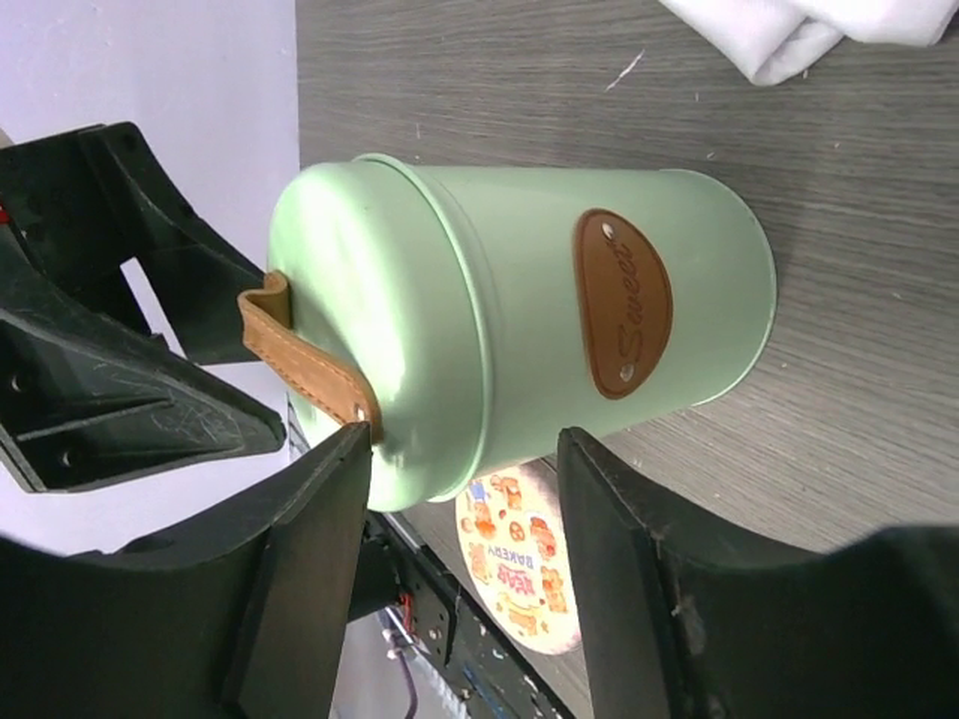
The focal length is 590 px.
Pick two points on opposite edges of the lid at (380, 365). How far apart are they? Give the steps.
Physical span ≈ 9.6 cm
Opposite edges: (358, 161), (396, 510)
Span in pixels = sqrt((396 - 358)^2 + (510 - 161)^2) = 351 px
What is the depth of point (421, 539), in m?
0.534
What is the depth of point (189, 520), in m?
0.087
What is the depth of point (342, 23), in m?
0.483
